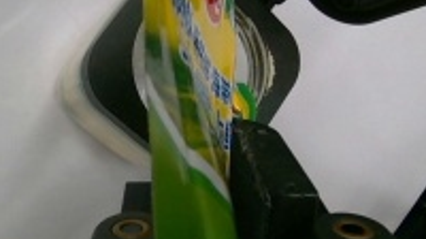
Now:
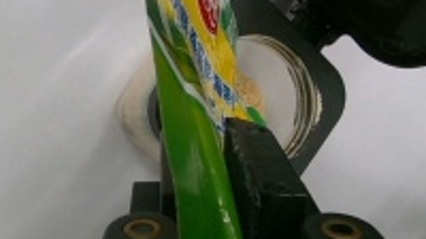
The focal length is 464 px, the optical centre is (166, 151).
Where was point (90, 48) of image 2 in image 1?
[26, 20]
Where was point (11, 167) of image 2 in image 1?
out of view
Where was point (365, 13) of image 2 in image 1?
out of view
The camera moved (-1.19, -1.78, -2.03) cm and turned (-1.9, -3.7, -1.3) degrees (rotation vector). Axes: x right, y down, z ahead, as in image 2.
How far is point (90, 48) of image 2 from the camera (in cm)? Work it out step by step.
Match in image 1: (26, 20)
Lens distortion: small
Corrected for the turn = (26, 20) rotated by (1.9, 3.7, 1.3) degrees = (60, 3)
Parallax in y = 3 − 48 = -45 px
Pixels from centre = 3 − 151 = -148 px
Depth = (focal length × move down − pixels from centre × move ahead) ÷ parallax = (464 × (-1.78) − (-148) × (-2.03)) ÷ (-45) = (-825.92 − 300.44) ÷ (-45) = -1126.36 ÷ (-45) = 25.0 cm
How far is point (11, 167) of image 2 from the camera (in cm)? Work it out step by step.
Match in image 1: out of view, so can't triangulate
Depth ≈ 24.5 cm
